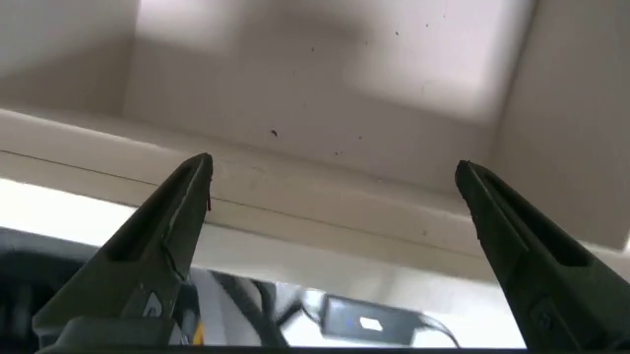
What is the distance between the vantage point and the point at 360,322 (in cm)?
65.7

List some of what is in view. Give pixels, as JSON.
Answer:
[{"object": "bare drawer floor", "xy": [325, 88]}]
